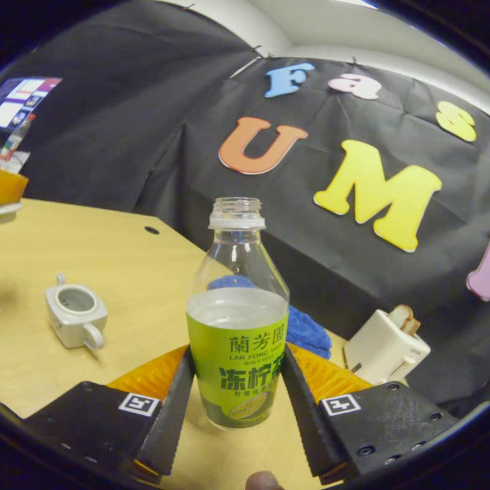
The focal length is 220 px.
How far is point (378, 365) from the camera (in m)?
0.313
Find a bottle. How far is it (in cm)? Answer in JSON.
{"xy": [237, 293], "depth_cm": 10.8}
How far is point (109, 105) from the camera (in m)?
0.670
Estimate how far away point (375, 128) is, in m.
0.584
